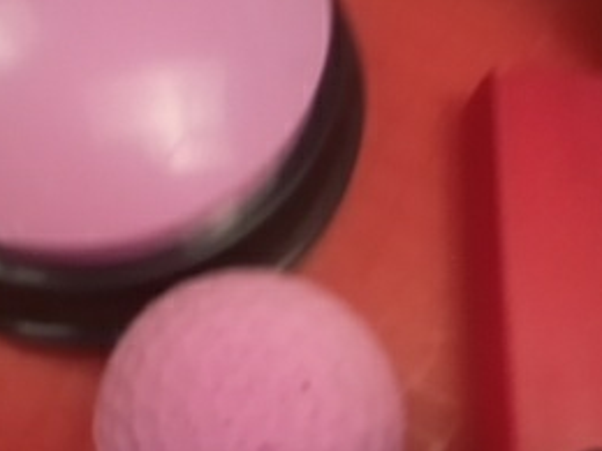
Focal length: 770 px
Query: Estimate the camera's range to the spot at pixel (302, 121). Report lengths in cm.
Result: 10.4
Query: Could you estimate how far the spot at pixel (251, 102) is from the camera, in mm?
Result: 100
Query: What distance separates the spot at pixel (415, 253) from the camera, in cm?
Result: 13.0
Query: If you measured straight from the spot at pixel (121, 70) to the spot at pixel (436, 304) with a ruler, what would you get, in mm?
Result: 63
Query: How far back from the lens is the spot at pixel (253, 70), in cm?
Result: 10.1
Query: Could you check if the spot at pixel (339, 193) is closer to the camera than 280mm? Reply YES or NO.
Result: YES
